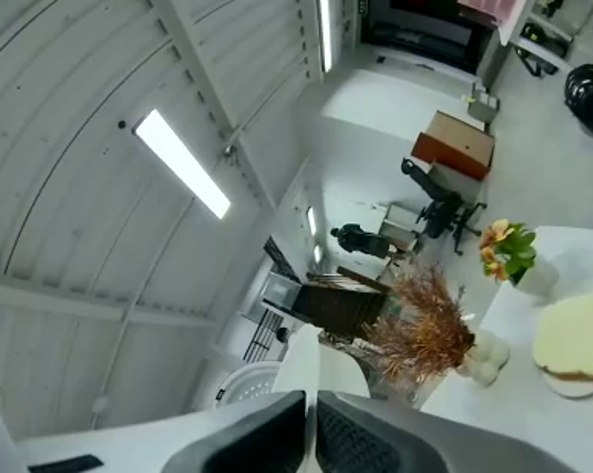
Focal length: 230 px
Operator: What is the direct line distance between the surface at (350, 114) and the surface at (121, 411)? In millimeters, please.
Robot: 4813 mm.
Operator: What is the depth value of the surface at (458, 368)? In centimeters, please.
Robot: 29.6 cm.
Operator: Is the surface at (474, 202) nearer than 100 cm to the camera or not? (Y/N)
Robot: N.
